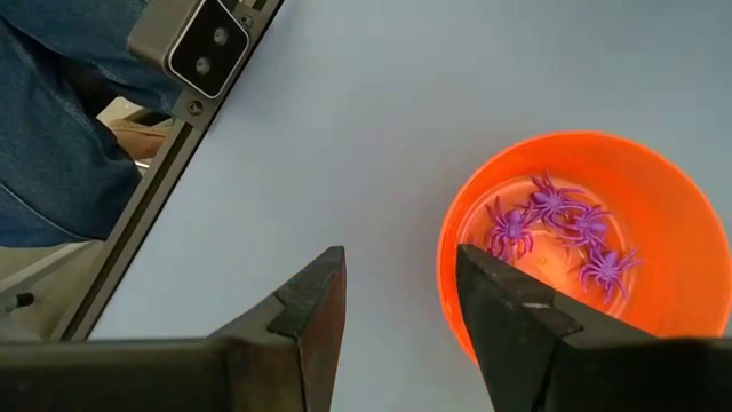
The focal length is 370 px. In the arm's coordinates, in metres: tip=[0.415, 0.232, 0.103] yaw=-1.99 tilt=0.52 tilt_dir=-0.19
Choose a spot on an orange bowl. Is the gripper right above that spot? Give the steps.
Orange bowl: at (665, 221)
Going straight down, the gripper lands at: (405, 265)
Gap right in the picture ~ 0.120 m
Gap up in the picture ~ 0.021 m
Picture right, in the arm's axes = (cos(yaw), sin(yaw)) = (cos(-1.99), sin(-1.99)) = (-0.407, -0.913)
Picture up, in the arm's axes = (-sin(yaw), cos(yaw)) = (0.913, -0.407)
Move = gap right * picture right + gap up * picture up = 0.120 * (-0.407, -0.913) + 0.021 * (0.913, -0.407) = (-0.030, -0.118) m
Goal = tip + move = (0.415, 0.232) + (-0.030, -0.118) = (0.385, 0.114) m
Distance to move = sqrt((-0.030)**2 + (-0.118)**2) = 0.122 m
Lined up (within 0.02 m)? 0.122 >= 0.02, so no
